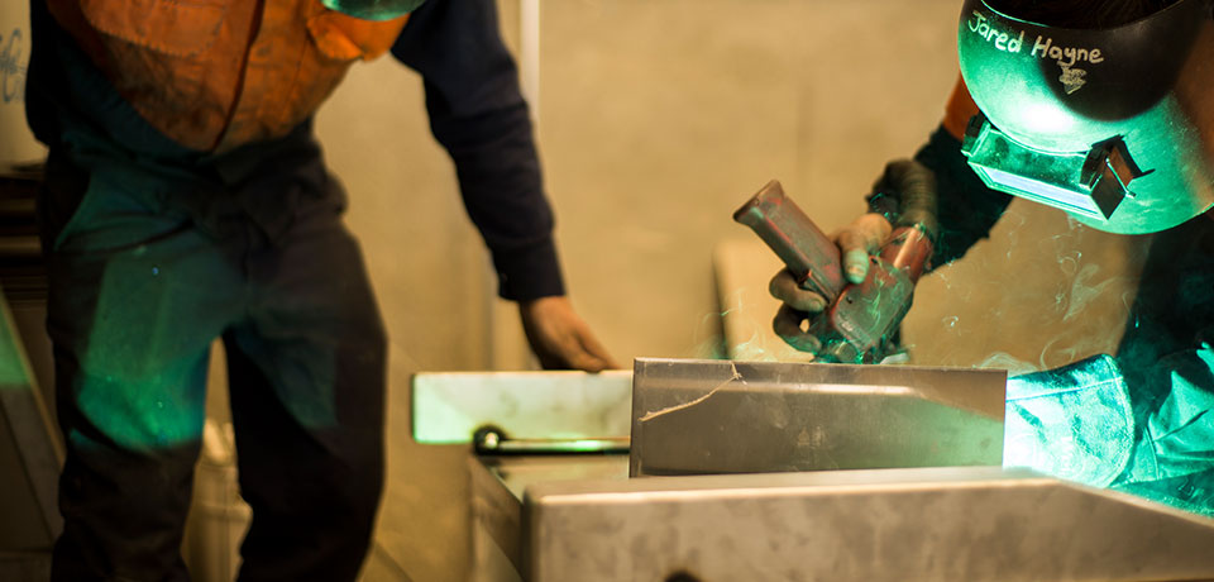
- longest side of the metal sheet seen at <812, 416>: 12.4in
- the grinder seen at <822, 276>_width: 5.4in
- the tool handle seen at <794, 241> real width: 1.8in
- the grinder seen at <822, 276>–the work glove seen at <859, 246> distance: 2.2in
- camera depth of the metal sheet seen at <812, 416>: 39.8in
